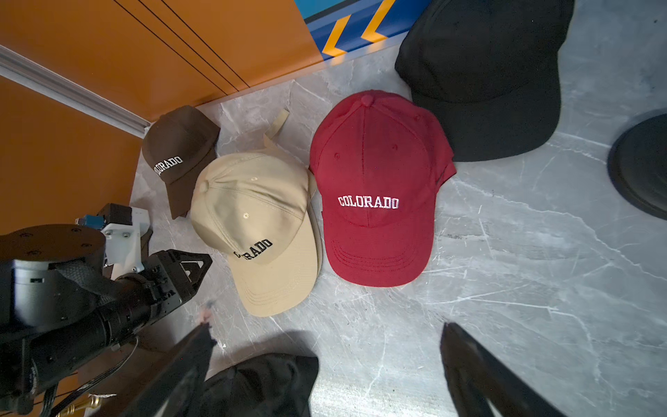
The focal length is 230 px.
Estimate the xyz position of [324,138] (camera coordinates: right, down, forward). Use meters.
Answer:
(-0.002, -0.084, 0.322)

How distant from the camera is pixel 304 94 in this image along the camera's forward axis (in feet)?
1.610

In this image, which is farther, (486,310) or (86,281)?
(486,310)

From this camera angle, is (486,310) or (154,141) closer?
(486,310)

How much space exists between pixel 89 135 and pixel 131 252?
52.4 centimetres

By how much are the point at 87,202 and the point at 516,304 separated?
903 millimetres

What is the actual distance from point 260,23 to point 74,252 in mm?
437

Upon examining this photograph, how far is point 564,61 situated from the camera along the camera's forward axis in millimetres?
319

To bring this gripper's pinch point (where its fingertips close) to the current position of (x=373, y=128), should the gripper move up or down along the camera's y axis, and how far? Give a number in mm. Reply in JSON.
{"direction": "up", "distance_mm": 133}

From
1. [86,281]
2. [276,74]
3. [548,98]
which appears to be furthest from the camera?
[276,74]

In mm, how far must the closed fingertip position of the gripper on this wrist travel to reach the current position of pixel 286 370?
295

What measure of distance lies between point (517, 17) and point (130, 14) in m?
0.599

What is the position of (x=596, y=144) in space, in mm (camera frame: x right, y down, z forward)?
(332, -68, 286)

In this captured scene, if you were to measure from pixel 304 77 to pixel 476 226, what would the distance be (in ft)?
1.377

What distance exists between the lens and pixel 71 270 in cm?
17.4

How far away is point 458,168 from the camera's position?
0.341 m

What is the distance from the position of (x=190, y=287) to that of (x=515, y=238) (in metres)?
0.418

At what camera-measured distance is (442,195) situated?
13.42 inches

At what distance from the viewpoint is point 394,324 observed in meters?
0.329

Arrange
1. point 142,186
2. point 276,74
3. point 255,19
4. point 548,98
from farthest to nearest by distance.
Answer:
point 142,186, point 276,74, point 255,19, point 548,98

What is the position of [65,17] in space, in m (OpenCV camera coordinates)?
(-0.471, -0.313, 0.421)

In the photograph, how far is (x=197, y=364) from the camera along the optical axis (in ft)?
0.281

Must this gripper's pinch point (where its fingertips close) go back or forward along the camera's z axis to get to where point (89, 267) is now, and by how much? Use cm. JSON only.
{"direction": "forward", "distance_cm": 9.0}

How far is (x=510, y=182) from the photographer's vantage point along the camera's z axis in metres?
0.312

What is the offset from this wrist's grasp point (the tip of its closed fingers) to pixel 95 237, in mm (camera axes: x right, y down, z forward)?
(-202, -23, 108)

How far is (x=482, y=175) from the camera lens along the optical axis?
0.327m

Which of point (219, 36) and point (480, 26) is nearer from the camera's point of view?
point (480, 26)
